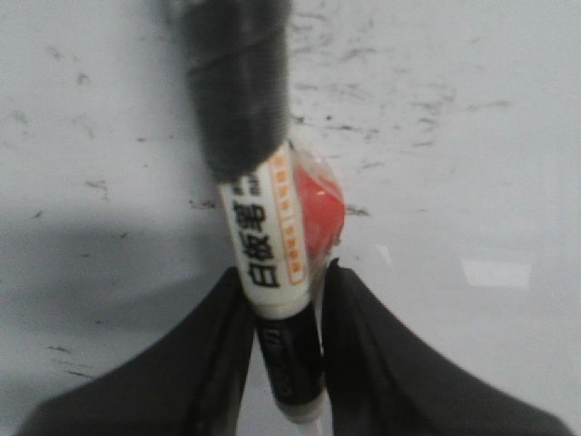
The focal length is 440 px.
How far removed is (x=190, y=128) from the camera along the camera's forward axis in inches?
4.29

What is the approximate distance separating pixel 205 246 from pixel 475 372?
0.098 metres

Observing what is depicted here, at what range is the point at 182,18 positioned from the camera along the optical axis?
0.083 m

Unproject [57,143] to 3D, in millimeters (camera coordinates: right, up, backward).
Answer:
(-59, 14, -113)

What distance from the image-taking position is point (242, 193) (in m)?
0.094

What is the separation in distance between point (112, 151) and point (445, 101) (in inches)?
3.24

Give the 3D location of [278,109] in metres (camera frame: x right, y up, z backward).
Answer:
(-0.003, 0.018, -0.091)

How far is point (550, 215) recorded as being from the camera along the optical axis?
0.117 meters

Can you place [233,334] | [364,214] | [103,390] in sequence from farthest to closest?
[364,214] → [233,334] → [103,390]

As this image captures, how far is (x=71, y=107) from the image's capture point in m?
0.108

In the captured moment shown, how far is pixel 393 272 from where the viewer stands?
128mm

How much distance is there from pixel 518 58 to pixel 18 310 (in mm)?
158

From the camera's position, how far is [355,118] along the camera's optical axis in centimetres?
10.6

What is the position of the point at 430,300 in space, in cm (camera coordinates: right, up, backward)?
(4.1, -3.0, -13.3)

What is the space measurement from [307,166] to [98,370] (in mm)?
110

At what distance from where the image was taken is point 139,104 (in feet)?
0.351

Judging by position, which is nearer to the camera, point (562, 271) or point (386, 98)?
point (386, 98)

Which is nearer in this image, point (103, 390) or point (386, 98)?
point (103, 390)

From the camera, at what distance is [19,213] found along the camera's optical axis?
0.124 meters

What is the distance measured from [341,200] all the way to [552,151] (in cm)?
5.1

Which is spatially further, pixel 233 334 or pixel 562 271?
pixel 562 271

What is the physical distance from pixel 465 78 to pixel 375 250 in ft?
0.165

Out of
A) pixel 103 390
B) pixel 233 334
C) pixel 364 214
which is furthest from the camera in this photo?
pixel 364 214
